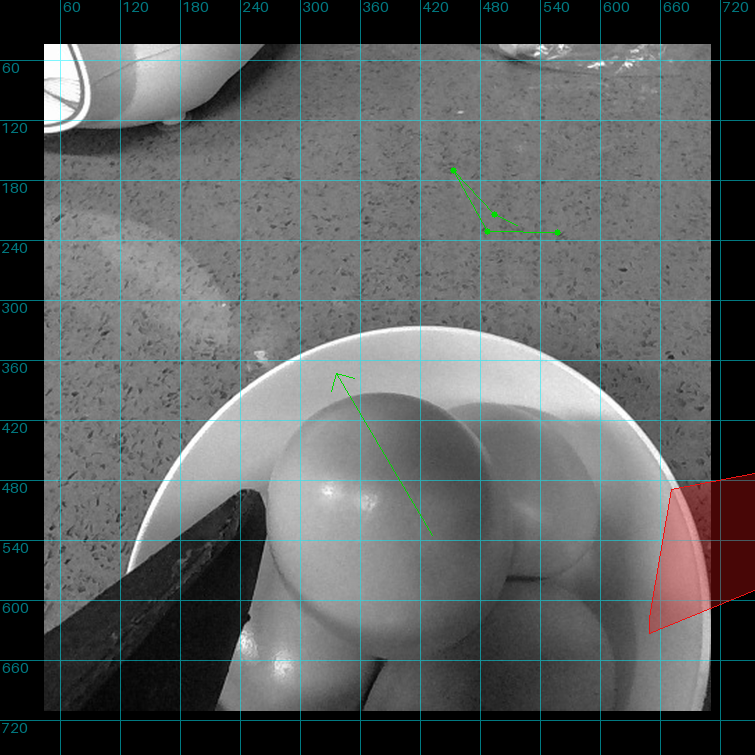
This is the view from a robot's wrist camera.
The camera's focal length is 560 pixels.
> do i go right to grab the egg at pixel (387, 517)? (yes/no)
No.
